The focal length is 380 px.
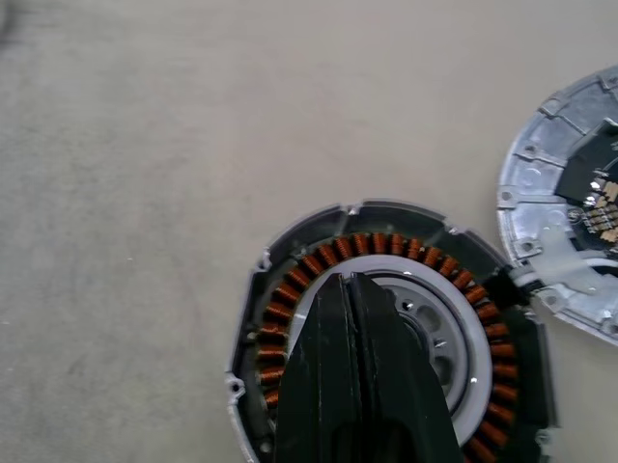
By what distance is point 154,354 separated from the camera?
11.6cm

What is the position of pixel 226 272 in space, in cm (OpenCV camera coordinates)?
(-2.6, 1.4, 12.9)

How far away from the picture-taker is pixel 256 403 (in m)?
0.096

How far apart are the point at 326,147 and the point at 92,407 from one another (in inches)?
4.65

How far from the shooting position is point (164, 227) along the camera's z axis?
134 millimetres

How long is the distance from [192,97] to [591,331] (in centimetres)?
16.4

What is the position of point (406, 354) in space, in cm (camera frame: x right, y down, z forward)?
(1.8, 2.1, 6.6)

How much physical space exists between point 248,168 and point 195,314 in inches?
2.29

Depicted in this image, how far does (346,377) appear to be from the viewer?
0.064 m

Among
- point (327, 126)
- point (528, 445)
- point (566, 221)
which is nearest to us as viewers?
point (528, 445)

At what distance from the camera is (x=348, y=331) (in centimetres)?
7.2

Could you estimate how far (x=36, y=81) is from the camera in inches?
6.07

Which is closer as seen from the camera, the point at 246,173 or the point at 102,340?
the point at 102,340

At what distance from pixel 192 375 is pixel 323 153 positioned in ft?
0.303

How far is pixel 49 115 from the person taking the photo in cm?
15.0

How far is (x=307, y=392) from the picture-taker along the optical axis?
63mm

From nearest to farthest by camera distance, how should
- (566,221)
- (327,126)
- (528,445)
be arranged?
(528,445) → (566,221) → (327,126)

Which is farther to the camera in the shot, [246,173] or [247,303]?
[246,173]

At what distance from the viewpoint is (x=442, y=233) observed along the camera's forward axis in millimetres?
122

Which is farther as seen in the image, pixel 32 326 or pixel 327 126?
pixel 327 126

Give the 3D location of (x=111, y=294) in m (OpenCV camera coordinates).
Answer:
(-0.062, 0.021, 0.123)

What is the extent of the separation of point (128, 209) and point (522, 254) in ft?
0.436
